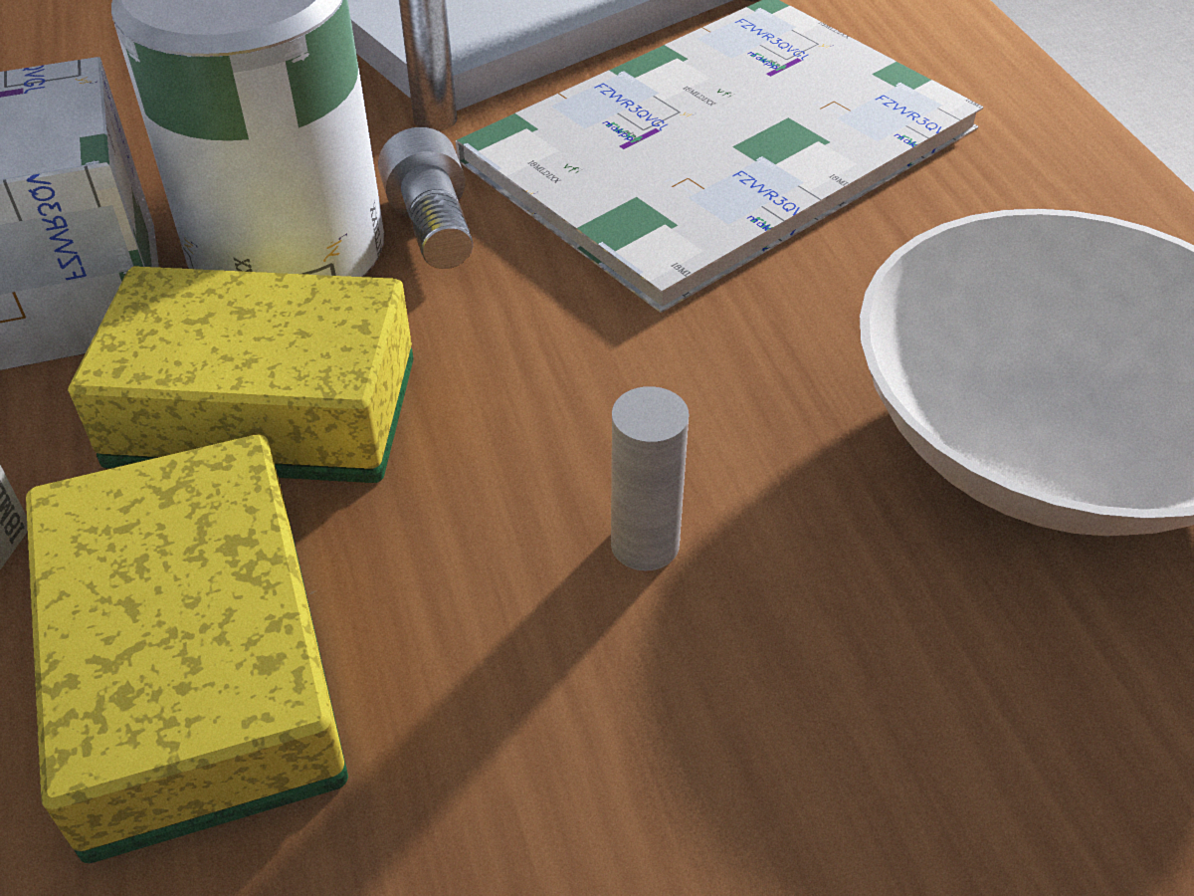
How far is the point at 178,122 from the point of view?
40.8cm

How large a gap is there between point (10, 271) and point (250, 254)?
7.7cm

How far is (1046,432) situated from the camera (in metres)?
0.42

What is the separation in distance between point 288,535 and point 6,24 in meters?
0.39

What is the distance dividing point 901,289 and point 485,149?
18.7cm

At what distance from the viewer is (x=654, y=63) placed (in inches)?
22.15

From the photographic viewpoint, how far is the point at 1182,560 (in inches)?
15.28

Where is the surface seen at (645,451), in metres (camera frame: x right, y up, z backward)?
(0.013, -0.001, -0.347)

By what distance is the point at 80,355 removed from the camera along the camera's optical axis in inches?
17.76

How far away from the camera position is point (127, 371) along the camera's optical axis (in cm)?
39.2

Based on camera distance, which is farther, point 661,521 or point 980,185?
point 980,185

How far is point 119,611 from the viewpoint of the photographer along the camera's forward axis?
337 millimetres

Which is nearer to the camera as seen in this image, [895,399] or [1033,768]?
[1033,768]

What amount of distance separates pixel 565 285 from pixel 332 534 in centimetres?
13.8

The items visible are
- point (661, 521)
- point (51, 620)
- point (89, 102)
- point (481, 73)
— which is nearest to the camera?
point (51, 620)

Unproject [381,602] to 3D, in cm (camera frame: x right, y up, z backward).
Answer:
(-6.4, -4.6, -37.8)

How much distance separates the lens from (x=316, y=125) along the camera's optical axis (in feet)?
1.37
